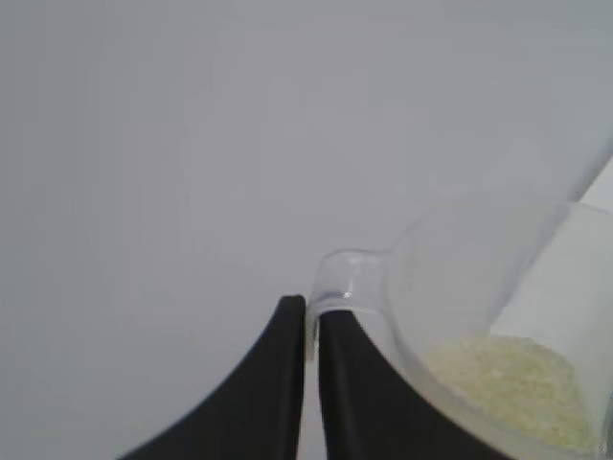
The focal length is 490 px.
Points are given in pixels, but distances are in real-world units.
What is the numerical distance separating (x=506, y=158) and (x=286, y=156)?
247mm

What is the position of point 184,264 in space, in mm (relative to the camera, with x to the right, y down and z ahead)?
(-130, 47, 500)

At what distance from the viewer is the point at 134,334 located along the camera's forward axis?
491 millimetres

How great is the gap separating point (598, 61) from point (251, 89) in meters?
0.41

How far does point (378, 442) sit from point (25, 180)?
0.51 m

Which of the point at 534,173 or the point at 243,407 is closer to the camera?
the point at 243,407

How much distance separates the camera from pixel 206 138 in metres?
0.51

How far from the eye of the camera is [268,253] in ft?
1.69

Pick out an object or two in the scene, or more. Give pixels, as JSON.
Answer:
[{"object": "rice scoop", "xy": [479, 316]}]

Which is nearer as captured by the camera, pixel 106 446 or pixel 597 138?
pixel 106 446

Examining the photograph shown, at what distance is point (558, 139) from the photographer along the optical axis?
572 millimetres

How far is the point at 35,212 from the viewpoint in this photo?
481 mm

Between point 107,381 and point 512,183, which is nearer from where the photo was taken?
point 107,381

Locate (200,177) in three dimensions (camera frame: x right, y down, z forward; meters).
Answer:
(-0.115, -0.040, 0.507)

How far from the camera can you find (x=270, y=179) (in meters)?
0.52

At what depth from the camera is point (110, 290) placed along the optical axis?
489 mm

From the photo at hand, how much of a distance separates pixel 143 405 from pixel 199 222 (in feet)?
0.61

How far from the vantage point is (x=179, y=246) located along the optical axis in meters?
0.50
